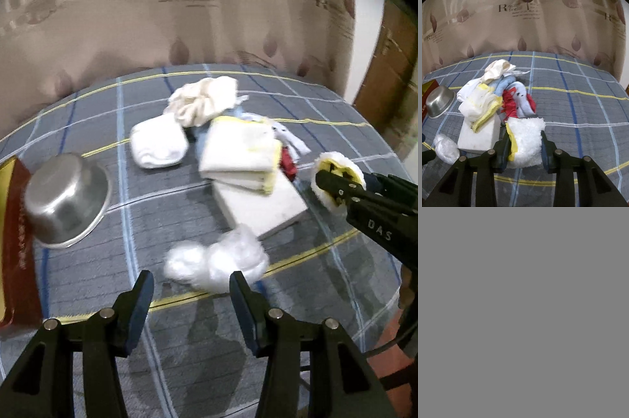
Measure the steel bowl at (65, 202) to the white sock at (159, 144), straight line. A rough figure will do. about 12 cm
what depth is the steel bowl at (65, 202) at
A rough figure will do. about 16 cm
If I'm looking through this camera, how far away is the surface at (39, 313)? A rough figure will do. about 12 cm
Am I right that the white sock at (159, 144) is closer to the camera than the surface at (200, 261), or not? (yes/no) no
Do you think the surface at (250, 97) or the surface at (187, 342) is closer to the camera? the surface at (187, 342)
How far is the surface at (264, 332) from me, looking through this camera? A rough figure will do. about 7 cm
